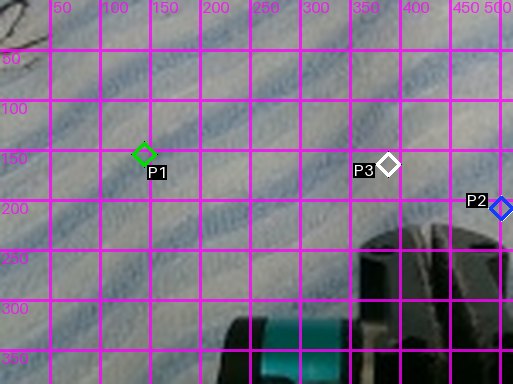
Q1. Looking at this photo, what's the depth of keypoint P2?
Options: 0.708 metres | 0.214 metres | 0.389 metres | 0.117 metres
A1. 0.117 metres

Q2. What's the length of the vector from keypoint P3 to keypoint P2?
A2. 0.021 metres.

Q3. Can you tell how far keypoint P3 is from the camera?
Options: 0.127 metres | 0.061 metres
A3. 0.127 metres

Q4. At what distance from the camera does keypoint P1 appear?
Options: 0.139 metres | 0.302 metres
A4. 0.139 metres

